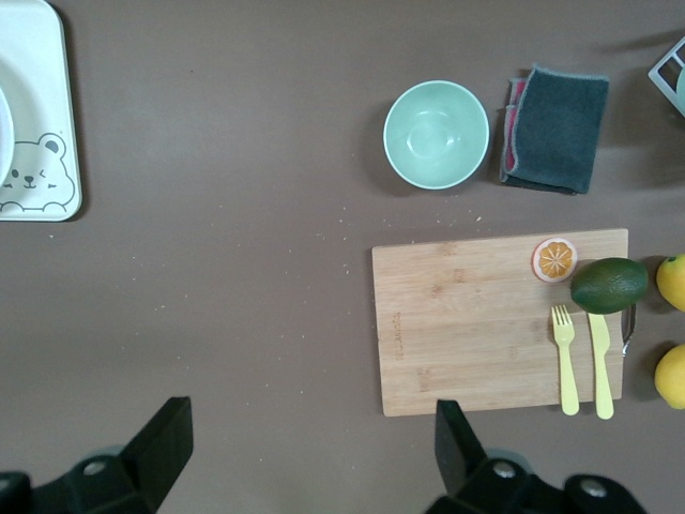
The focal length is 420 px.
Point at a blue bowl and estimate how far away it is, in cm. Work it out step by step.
Position in the image: (436, 133)
Edges: (398, 173), (474, 96)
Apparent size = √((474 − 398)² + (173 − 96)²) = 108 px
Physical size ≈ 11.9 cm
Depth = focal length × physical size ÷ apparent size = 420 × 11.9 ÷ 108 = 46.3 cm
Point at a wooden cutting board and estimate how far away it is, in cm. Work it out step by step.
Position in the image: (465, 323)
Edges: (499, 238), (512, 407)
Apparent size = √((512 − 499)² + (407 − 238)²) = 169 px
Physical size ≈ 23.7 cm
Depth = focal length × physical size ÷ apparent size = 420 × 23.7 ÷ 169 = 58.9 cm
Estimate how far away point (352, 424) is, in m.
0.593
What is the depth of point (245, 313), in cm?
56.7
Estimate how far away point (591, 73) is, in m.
0.508
